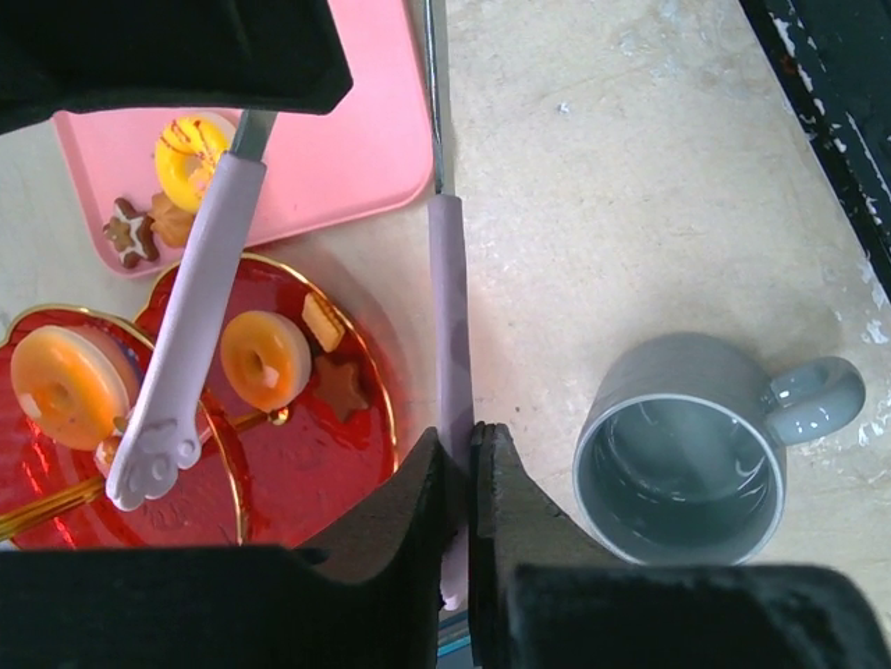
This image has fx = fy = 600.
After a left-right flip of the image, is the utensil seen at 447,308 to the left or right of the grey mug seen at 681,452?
Right.
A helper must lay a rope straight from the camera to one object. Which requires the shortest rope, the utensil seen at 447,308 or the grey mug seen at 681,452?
The utensil.
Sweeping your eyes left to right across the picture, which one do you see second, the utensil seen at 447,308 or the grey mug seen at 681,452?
The grey mug.
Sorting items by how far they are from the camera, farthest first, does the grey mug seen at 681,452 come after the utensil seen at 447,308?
No.
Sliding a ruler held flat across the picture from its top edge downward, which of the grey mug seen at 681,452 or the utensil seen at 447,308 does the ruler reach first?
The utensil.
